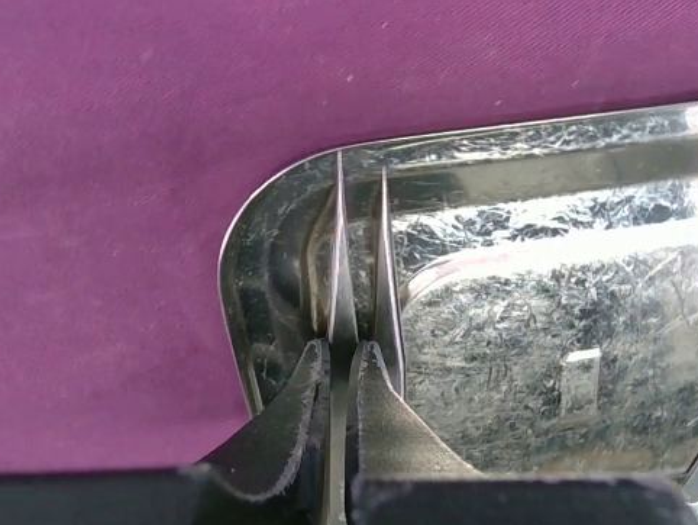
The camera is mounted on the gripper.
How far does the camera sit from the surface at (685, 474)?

18.1 cm

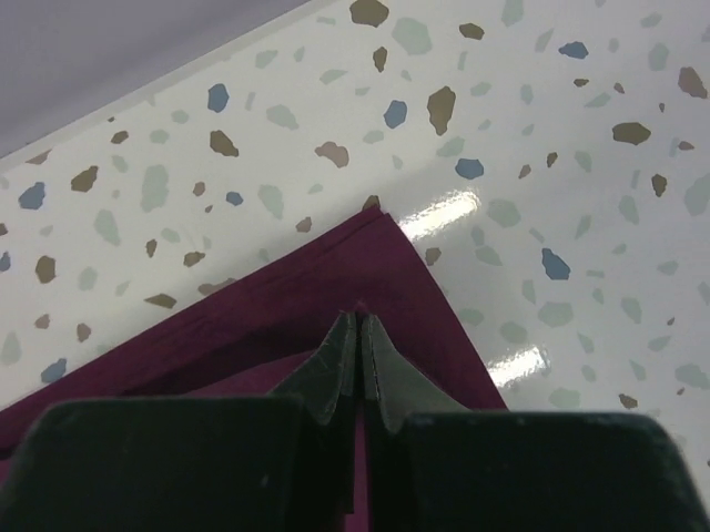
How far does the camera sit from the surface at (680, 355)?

25.3 cm

